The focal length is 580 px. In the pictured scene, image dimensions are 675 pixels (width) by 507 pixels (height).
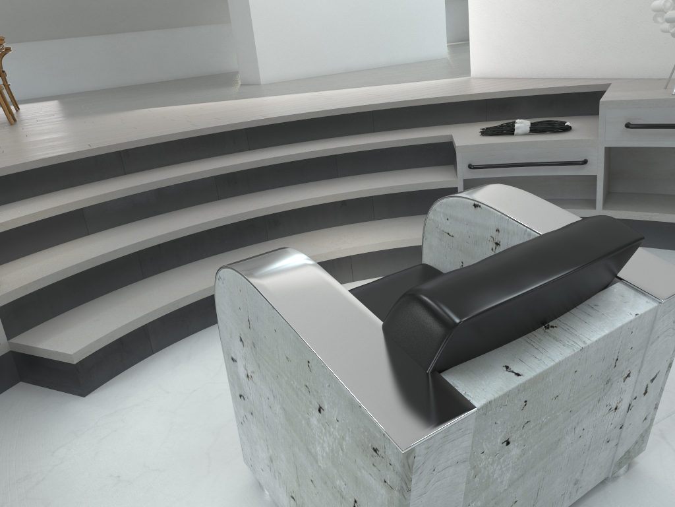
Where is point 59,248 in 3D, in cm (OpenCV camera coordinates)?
(-124, 6, 260)

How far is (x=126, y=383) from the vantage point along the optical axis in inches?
83.4

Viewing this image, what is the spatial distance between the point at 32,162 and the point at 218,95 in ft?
10.1

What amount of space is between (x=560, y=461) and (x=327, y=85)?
4630 mm

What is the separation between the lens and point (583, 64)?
3.61 m

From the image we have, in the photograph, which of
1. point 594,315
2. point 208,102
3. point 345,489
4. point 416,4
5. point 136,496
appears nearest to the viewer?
point 345,489

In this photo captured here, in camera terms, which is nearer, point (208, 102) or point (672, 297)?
point (672, 297)

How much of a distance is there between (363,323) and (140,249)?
177 cm

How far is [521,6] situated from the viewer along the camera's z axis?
392 cm

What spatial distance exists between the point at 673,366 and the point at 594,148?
1225 millimetres

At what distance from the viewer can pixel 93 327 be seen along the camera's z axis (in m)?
2.19

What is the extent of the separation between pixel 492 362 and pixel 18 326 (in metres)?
1.89

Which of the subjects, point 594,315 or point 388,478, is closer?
point 388,478

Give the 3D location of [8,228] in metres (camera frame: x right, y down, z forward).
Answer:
(-1.39, -0.03, 2.48)

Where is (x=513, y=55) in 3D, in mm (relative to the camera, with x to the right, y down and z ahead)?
(1231, -1265, 4093)

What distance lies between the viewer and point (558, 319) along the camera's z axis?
3.66ft

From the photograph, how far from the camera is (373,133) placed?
360cm

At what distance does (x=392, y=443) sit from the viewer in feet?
2.79

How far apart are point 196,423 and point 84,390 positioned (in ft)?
1.64

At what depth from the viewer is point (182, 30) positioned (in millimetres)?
10936

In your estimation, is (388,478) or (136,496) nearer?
(388,478)

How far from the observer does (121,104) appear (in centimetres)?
602

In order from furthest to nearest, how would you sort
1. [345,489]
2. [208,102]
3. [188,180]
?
[208,102] > [188,180] > [345,489]
